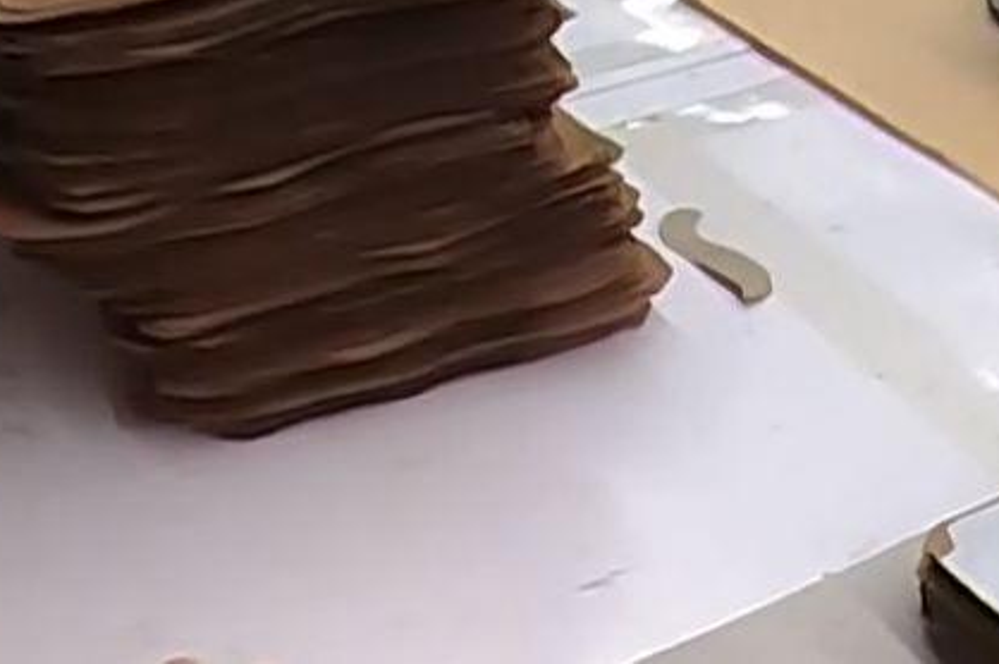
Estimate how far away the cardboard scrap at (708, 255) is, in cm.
61.6
